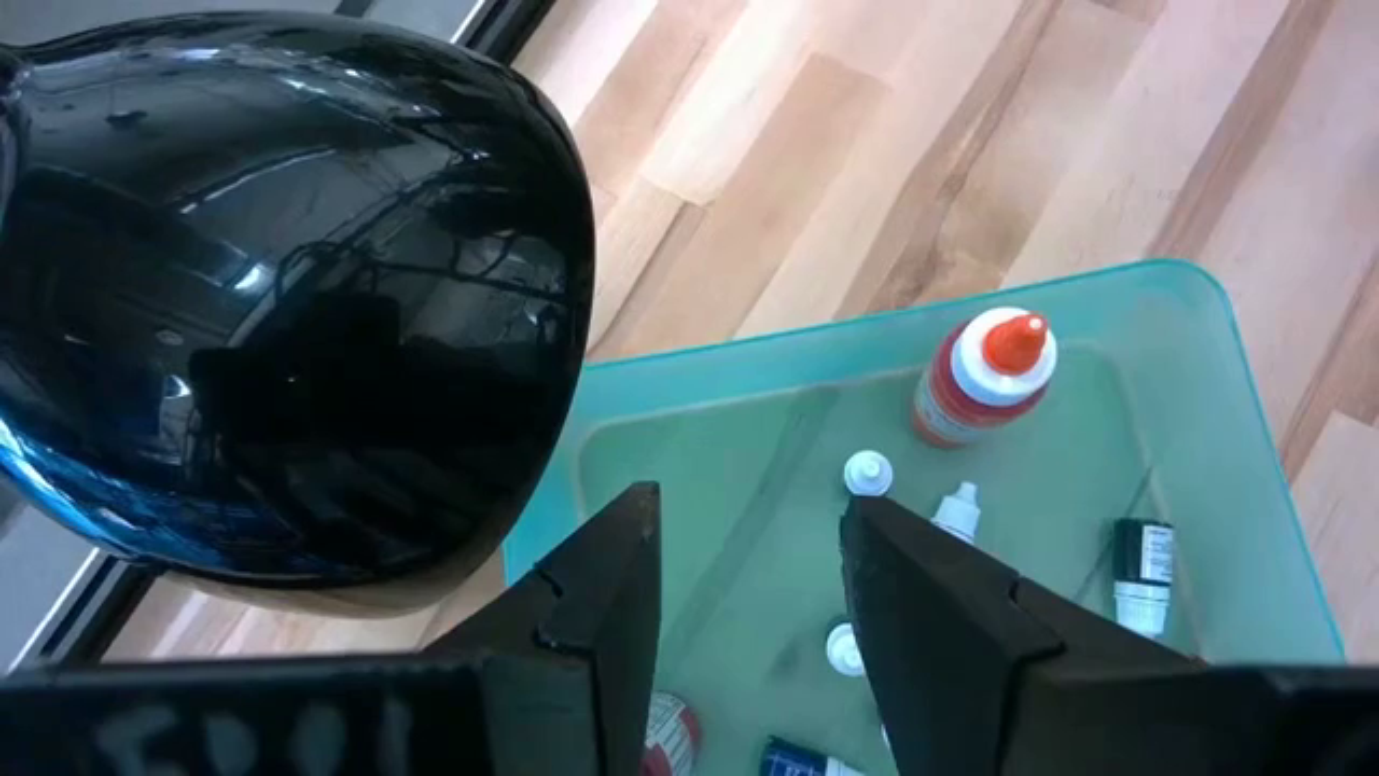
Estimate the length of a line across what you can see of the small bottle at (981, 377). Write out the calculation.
Physical size ≈ 3.2 cm
Edges: (956, 330), (1005, 420)
Apparent size = √((1005 − 956)² + (420 − 330)²) = 102 px
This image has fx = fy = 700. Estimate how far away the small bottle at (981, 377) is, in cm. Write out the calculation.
Distance from the camera = focal length × physical size ÷ apparent size = 700 × 3.2 ÷ 102 = 22.0 cm
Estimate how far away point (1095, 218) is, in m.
0.30
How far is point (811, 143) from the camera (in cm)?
33.1
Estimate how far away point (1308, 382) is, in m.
0.27
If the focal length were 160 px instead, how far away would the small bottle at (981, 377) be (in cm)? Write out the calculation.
Distance from the camera = focal length × physical size ÷ apparent size = 160 × 3.2 ÷ 102 = 5.0 cm
